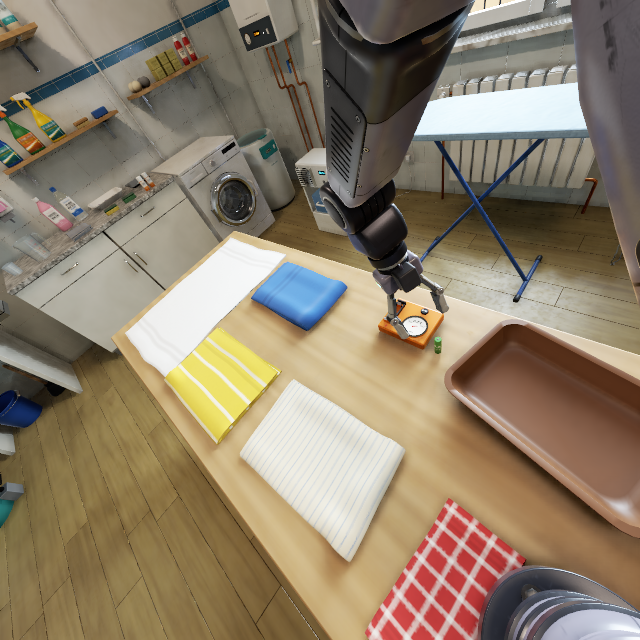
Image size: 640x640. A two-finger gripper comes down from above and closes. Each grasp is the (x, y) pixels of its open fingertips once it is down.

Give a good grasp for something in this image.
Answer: [[434, 337], [441, 357]]

